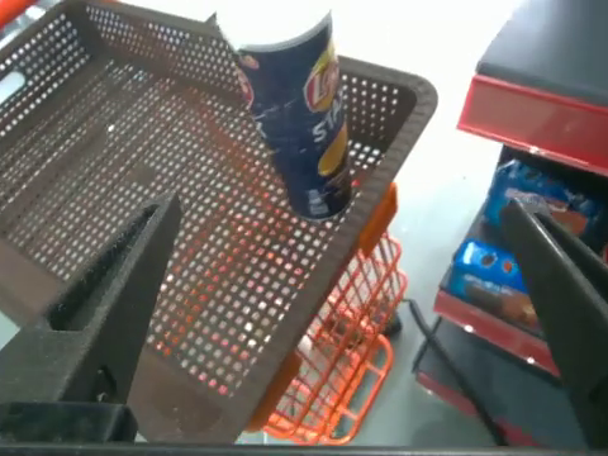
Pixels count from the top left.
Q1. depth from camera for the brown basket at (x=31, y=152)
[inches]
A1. About 19.9 in.

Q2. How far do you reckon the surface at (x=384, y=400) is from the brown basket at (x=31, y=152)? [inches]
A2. It comes to 34.0 in.

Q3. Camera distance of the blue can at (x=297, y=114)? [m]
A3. Looks like 0.269 m.

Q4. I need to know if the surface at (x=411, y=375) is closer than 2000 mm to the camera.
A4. yes

